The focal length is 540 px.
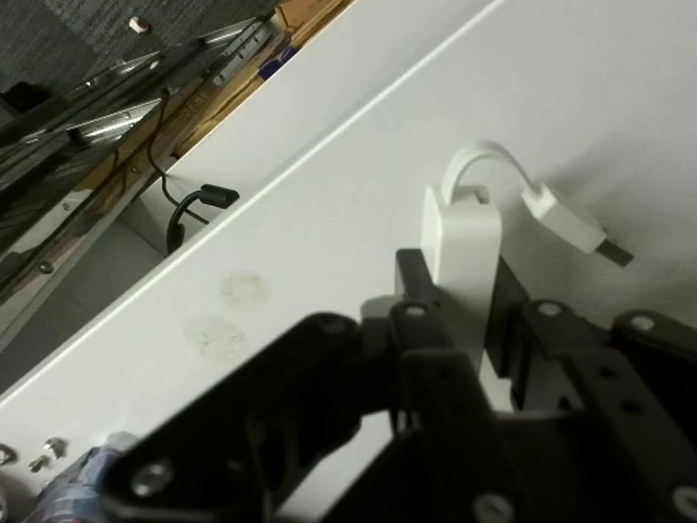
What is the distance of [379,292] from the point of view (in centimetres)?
21.7

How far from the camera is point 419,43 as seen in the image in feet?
1.521

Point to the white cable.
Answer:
(467,225)

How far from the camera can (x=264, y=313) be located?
0.738 ft

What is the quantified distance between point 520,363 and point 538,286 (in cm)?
9.2

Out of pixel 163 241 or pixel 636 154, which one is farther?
pixel 163 241

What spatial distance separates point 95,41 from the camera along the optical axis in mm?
1352

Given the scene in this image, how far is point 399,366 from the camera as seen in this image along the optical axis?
0.101 meters

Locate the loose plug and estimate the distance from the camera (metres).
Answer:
[568,221], 0.168 metres

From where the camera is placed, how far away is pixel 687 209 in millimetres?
193

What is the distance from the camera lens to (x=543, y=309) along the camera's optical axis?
12.8cm

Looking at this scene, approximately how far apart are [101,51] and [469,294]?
4.836 ft

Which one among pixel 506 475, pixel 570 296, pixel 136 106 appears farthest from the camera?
pixel 136 106

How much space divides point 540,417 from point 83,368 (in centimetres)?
21.5

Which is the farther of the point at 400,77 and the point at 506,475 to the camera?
the point at 400,77

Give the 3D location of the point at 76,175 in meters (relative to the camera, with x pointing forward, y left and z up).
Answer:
(0.552, 0.272, 0.086)

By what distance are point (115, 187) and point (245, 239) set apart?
38.6 cm

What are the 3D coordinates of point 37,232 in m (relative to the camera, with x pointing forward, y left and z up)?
(0.426, 0.239, 0.022)

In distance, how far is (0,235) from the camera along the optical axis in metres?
0.491
